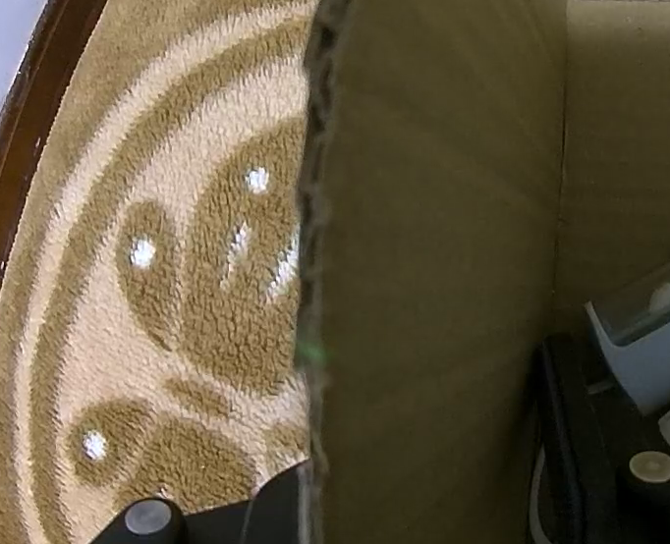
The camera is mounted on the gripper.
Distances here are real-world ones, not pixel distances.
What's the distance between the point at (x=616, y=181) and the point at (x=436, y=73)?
8.9cm.

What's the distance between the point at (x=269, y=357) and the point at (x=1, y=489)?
17.3cm.

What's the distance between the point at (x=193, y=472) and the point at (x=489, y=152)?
15.9cm.

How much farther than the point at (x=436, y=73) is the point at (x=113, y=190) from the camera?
16.4cm.

